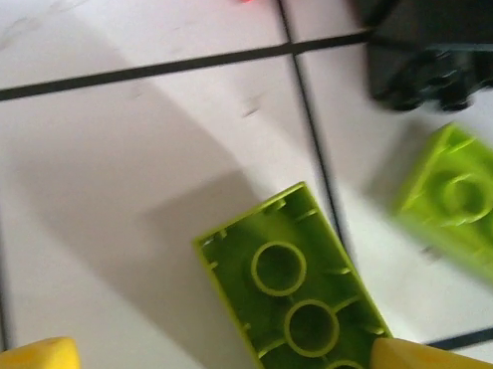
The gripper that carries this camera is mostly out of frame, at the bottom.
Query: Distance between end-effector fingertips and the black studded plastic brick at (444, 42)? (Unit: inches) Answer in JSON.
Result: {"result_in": 3.7}
